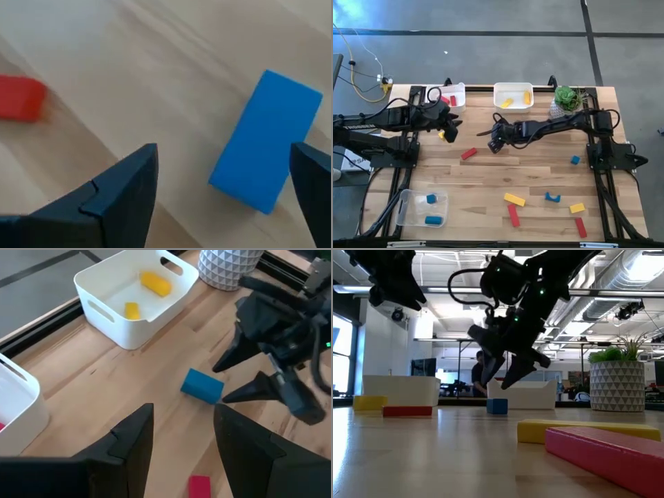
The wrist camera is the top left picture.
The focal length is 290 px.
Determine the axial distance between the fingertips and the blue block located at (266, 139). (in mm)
about 22 mm
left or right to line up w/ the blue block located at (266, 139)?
right
